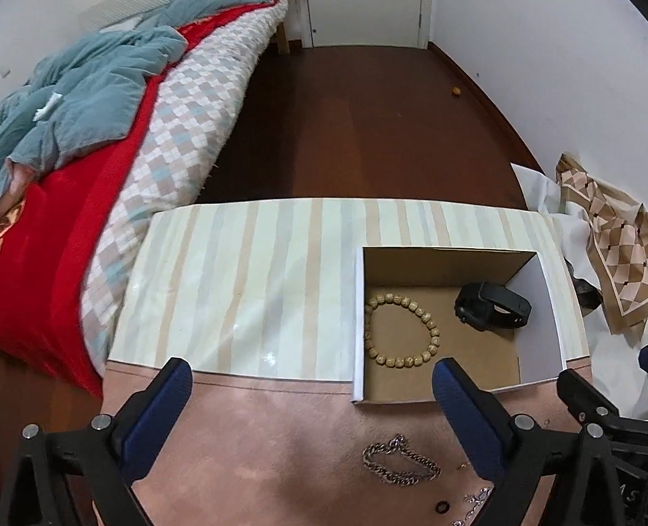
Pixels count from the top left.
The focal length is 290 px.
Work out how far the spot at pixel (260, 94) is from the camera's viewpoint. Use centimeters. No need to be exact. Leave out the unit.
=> 136
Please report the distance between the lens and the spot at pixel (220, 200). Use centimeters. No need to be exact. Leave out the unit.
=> 97
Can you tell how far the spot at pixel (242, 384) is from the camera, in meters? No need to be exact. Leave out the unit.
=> 0.25
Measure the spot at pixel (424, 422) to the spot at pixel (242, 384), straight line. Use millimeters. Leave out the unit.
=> 174
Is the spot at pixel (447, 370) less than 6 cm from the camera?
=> nope
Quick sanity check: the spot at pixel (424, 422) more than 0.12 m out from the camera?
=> yep
